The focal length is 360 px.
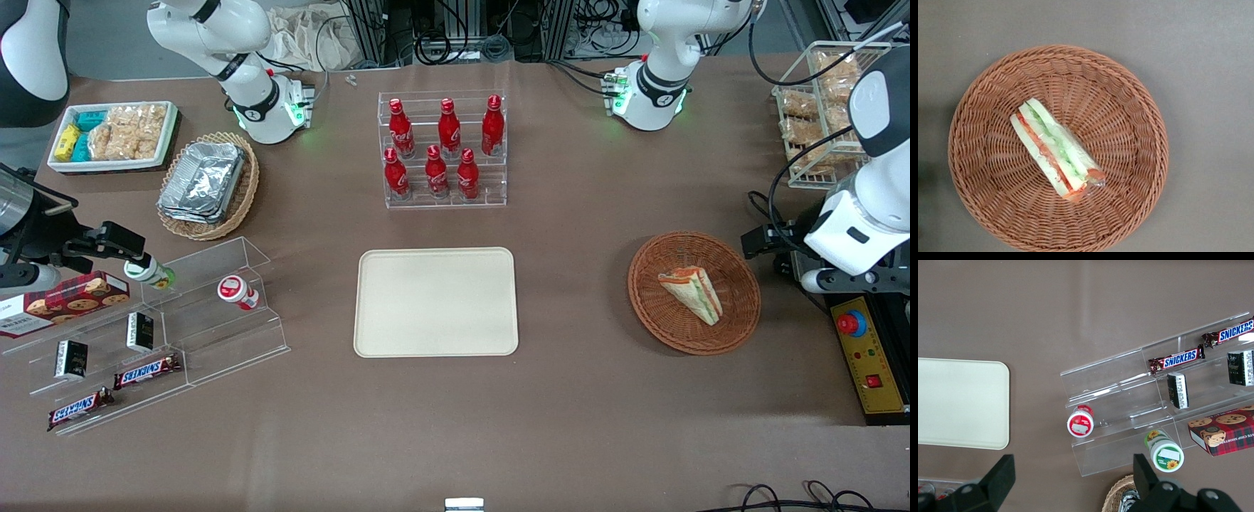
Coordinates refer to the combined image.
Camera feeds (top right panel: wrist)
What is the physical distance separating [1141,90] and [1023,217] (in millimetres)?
256

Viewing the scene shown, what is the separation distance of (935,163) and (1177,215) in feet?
1.241

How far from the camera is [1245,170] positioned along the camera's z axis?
1.739ft

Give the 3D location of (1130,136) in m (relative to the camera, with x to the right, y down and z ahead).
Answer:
(0.064, 0.015, 0.512)

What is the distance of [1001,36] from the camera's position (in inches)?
19.68

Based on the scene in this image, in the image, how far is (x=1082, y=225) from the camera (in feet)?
1.732

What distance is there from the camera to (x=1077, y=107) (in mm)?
502

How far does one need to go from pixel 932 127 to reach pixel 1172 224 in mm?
392

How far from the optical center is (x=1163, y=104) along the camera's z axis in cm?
51.4

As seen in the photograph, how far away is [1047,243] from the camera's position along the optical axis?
511 mm

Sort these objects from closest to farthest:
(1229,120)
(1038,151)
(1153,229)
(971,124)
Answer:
(1038,151), (971,124), (1229,120), (1153,229)

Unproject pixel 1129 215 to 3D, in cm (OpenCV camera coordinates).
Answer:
(6.1, 12.7, 50.3)

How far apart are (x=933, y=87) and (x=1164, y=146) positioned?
0.336m

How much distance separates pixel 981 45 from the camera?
1.650 ft

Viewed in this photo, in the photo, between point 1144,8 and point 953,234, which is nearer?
point 1144,8

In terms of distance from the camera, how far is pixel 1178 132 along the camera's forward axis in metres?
0.521

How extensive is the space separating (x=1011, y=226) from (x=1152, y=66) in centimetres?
30.4

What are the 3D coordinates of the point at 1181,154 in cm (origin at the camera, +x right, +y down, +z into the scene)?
(14.1, 4.3, 52.8)

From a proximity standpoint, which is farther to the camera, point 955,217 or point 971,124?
point 955,217

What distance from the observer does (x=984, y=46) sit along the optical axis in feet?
1.650

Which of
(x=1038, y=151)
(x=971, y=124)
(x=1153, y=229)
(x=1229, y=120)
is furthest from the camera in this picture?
(x=1153, y=229)

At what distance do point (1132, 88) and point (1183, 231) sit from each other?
25.1 centimetres

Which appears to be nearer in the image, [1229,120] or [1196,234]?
[1229,120]
